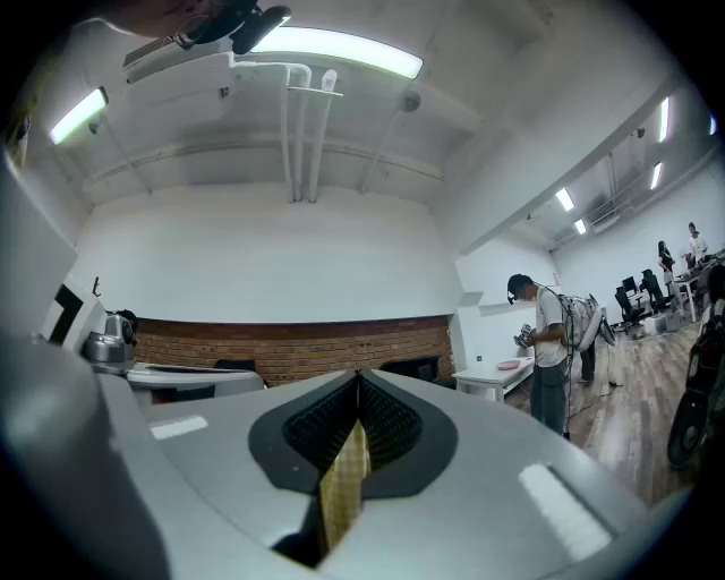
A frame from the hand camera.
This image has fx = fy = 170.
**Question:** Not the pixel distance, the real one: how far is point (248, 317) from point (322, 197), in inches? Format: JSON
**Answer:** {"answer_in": 60.6}

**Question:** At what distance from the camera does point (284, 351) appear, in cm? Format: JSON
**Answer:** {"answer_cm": 141.1}

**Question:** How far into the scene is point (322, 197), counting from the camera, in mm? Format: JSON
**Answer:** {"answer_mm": 1887}

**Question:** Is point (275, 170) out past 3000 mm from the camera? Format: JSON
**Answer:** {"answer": false}

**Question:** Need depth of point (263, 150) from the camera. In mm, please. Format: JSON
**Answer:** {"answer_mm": 1369}

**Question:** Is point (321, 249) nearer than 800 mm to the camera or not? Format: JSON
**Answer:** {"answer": false}

